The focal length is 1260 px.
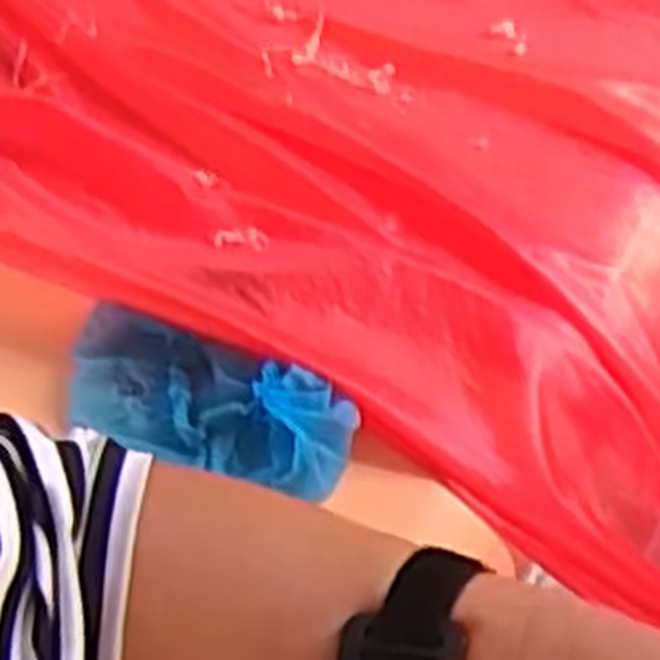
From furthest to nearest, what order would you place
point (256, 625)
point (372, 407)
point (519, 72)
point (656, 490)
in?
1. point (519, 72)
2. point (656, 490)
3. point (372, 407)
4. point (256, 625)

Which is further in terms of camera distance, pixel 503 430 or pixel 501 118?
pixel 501 118

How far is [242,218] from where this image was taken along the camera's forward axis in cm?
89.1

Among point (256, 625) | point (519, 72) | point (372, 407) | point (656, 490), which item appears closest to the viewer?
point (256, 625)

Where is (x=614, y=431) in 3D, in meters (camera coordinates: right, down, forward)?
(0.193, 0.069, 0.851)

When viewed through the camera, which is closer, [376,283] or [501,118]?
[376,283]

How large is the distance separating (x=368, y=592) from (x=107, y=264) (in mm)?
501

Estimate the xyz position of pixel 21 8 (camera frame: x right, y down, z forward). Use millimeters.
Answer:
(-253, -263, 1031)

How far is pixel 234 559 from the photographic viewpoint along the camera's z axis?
378 mm

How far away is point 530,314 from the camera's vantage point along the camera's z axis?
821 mm

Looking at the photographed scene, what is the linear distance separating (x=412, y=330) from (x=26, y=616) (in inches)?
19.00

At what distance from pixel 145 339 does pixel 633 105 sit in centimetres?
40.0

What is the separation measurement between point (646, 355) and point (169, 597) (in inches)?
21.30

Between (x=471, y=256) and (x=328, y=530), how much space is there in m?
0.491

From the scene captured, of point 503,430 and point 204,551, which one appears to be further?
point 503,430

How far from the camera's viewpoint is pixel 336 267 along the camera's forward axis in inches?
33.05

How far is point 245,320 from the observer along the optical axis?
806mm

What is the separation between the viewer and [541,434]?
797mm

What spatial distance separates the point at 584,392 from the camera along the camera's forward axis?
834 mm

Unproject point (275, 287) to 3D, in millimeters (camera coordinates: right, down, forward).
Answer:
(-35, -28, 826)

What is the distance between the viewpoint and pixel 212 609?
37.3 cm

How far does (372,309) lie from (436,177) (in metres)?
0.139

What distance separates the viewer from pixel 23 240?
839 mm
